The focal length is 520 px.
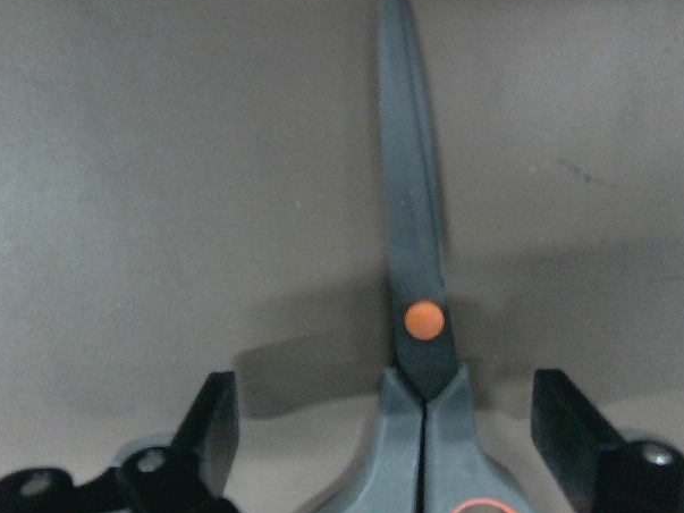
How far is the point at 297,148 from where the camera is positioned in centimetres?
13.6

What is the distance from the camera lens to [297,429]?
0.15 metres

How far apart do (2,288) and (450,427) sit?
0.427ft

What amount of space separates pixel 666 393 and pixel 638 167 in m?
0.07

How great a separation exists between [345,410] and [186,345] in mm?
49

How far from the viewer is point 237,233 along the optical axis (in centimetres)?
14.0

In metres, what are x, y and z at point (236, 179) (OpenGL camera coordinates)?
(-0.028, 0.020, -0.138)

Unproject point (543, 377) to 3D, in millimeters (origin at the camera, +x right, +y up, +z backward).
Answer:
(51, -31, -134)

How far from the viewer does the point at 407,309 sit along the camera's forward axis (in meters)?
0.14

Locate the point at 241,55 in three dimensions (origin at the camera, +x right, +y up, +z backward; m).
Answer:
(-0.025, 0.051, -0.132)

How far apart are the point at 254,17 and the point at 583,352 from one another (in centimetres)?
12.7

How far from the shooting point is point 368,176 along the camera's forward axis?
0.14 meters

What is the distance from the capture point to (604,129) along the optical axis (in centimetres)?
13.6

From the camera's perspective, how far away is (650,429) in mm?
155

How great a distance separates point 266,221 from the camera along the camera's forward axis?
0.14 metres

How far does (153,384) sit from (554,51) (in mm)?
141

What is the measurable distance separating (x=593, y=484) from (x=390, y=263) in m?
0.07

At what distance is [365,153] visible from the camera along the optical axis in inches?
5.45
